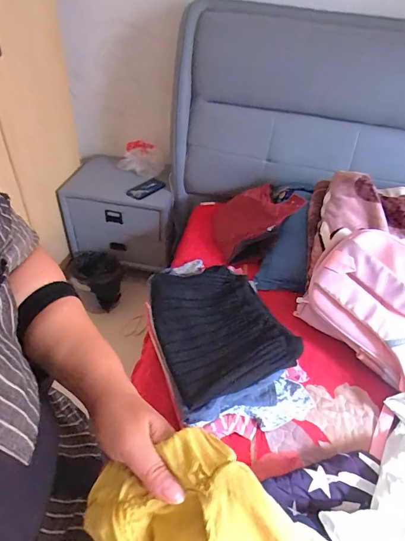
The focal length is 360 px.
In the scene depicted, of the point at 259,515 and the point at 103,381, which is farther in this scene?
the point at 103,381

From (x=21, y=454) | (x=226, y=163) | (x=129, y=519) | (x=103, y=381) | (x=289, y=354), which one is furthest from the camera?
(x=226, y=163)

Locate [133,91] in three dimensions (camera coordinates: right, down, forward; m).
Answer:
(-0.259, -0.670, 1.333)

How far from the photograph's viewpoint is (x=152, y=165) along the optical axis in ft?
4.819

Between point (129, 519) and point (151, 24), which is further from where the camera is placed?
point (151, 24)

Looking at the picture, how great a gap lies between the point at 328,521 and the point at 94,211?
1.310 metres

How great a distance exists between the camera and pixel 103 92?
1.411 meters

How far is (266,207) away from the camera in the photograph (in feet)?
3.780

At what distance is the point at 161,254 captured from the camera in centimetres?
152.4

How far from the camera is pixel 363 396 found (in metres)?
0.873

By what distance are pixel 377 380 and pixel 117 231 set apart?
111.2 cm

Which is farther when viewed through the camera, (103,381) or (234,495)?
(103,381)

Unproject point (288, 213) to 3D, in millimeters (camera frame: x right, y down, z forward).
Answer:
(280, -185, 1163)

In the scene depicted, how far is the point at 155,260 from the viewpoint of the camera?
153.5cm

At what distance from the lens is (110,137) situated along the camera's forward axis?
1.502 metres

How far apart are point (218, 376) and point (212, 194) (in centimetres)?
84.0

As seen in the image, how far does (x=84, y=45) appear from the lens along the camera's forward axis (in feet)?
4.430

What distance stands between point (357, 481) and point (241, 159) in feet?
3.425

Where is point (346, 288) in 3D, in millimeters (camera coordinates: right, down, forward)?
(370, 45, 915)

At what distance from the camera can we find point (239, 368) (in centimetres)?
82.1

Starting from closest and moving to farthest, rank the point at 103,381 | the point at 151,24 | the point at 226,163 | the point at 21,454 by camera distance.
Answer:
the point at 21,454, the point at 103,381, the point at 151,24, the point at 226,163

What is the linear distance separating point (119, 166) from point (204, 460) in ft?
4.772

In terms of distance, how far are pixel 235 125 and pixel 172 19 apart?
36.3cm
